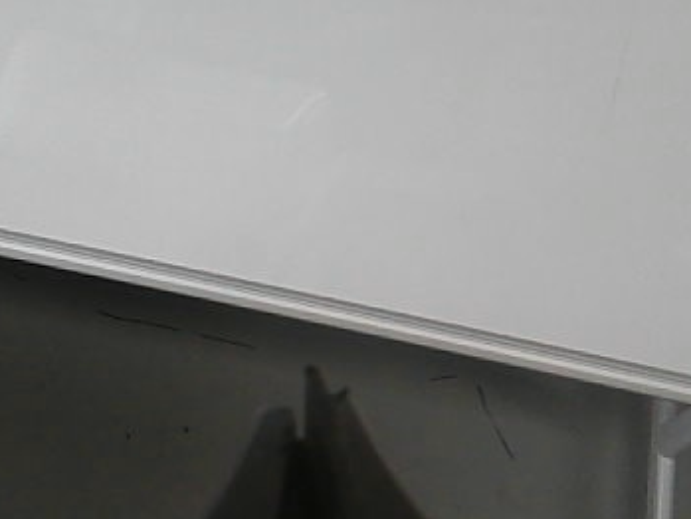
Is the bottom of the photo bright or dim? Dim and shadowy
The spot near (262, 292): less than 0.96 metres from camera? Return a boolean. true
How far away does the surface at (14, 446) sit from the point where this was shot? 1.153 metres
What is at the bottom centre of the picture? It's a dark, blurry, pointed shape, probably the gripper's fingers.
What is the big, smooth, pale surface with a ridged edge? Possibly a tabletop or whiteboard
What's the camera's distance to the surface at (690, 173)? 0.442 metres
